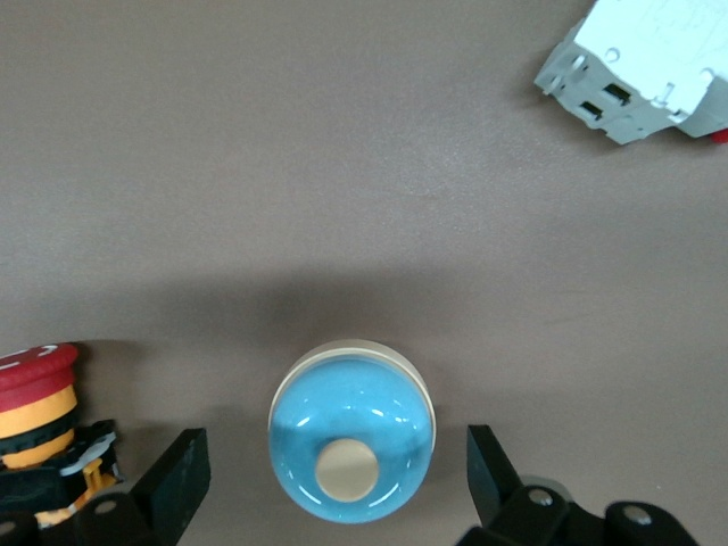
What's the range from the camera to pixel (196, 117)? Roughly is fine.
168 mm

What's the range from the camera to pixel (390, 437)? Roughly is fine.
144 mm

What's the range from the camera to pixel (267, 35)? Roughly is fine.
165 mm

